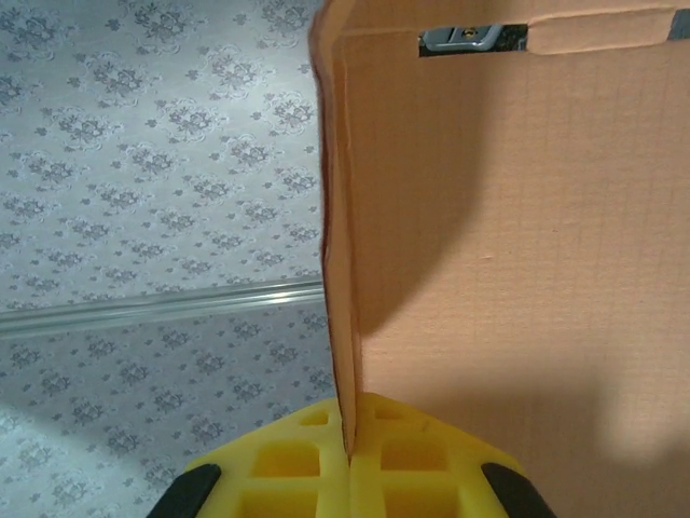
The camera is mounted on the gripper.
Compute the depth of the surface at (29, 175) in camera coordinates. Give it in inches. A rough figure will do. 22 in
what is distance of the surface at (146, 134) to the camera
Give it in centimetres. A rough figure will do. 53 cm
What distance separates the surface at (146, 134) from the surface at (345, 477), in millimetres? 571 mm
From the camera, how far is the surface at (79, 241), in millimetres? 655 mm
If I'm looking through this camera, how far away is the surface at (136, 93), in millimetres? 491 mm
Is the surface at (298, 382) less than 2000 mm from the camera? yes
